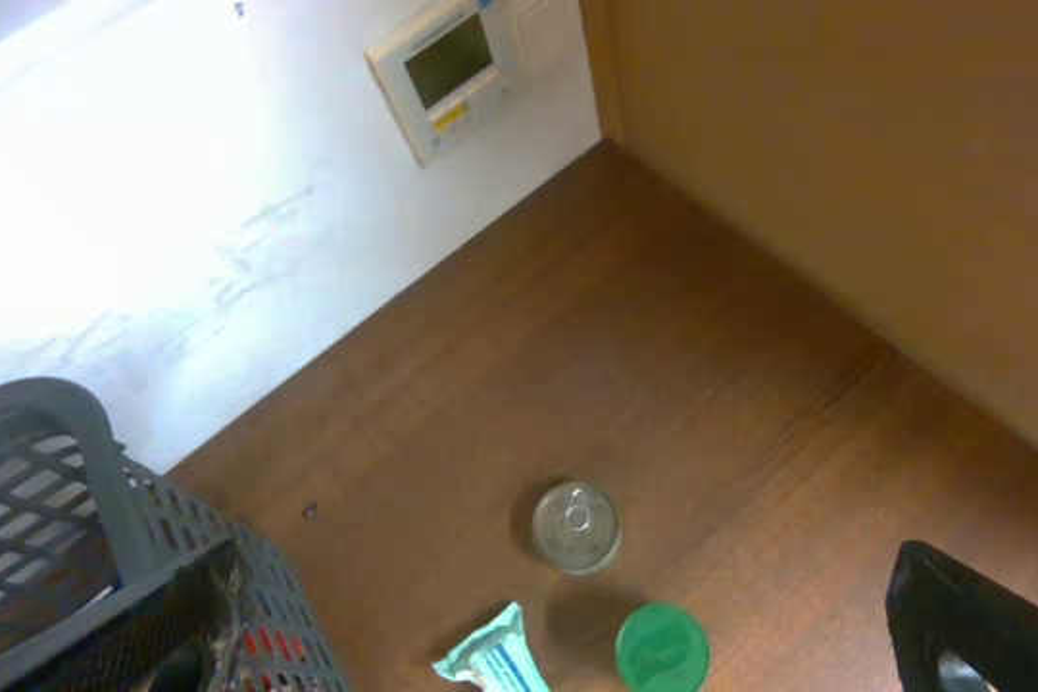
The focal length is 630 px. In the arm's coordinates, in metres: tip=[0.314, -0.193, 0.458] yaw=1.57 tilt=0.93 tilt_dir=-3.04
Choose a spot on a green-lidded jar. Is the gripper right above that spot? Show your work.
Green-lidded jar: pixel (662, 637)
Where the gripper would land: (651, 655)
Error right in the picture ≈ 0.008 m
Error up in the picture ≈ 0.012 m
Picture right, in the arm's axes = (cos(yaw), sin(yaw)) = (cos(1.57), sin(1.57)) = (0.001, 1.000)
Picture up, in the arm's axes = (-sin(yaw), cos(yaw)) = (-1.000, 0.001)
Move = error right · picture right + error up · picture up = 0.008 · (0.001, 1.000) + 0.012 · (-1.000, 0.001) = (-0.012, 0.008) m
New position = tip + move = (0.314, -0.193) + (-0.012, 0.008) = (0.302, -0.185) m
Distance to move = √((-0.012)² + 0.008²) = 0.014 m
Lined up (within 0.02 m)? 0.014 < 0.02, so yes
